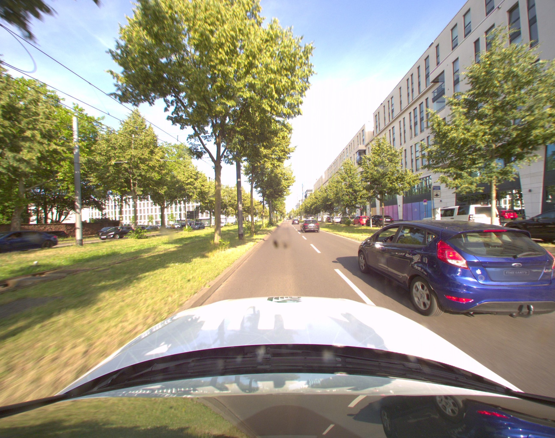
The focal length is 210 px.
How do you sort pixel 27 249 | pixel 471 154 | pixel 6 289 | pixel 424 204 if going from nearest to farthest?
pixel 6 289, pixel 471 154, pixel 27 249, pixel 424 204

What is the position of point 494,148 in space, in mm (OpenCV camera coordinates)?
(9755, -3109, 9509)

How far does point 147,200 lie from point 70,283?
1677 inches

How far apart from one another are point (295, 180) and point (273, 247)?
18696 millimetres

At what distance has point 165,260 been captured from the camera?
7812 millimetres

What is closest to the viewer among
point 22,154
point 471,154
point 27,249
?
point 471,154

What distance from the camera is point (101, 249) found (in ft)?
38.4

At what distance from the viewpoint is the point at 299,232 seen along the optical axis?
22830 millimetres

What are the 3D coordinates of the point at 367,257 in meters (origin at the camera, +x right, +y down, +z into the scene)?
(2.23, 1.01, 5.37)

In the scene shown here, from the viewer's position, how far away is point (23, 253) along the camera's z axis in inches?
441

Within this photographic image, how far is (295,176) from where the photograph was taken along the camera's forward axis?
2826 centimetres

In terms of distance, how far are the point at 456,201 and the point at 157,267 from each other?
33.5m

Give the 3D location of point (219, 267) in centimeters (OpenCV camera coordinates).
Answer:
(-176, 139, 592)

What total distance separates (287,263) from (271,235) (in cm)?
1266

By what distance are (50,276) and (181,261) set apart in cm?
331

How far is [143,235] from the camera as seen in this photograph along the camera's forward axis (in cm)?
1931

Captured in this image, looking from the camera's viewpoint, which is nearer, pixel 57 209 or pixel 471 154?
pixel 471 154

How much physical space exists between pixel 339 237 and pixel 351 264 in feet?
31.2

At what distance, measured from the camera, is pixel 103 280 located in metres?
5.30

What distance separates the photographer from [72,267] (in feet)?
23.1

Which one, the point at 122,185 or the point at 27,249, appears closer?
the point at 27,249

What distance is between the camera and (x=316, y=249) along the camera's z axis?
33.2 feet

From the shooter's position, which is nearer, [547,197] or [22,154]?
[22,154]
